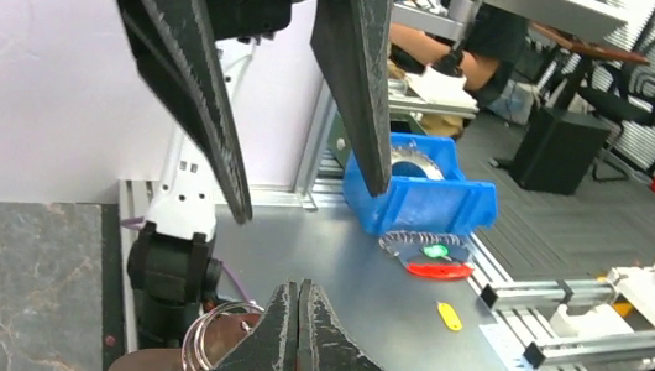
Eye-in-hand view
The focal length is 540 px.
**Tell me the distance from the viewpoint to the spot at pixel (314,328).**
About 105 millimetres.

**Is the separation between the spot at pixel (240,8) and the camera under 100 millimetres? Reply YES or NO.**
NO.

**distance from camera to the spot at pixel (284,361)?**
About 89 millimetres.

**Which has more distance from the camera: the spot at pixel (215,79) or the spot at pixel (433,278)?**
The spot at pixel (433,278).

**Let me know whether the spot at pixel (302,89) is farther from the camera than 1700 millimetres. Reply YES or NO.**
NO.

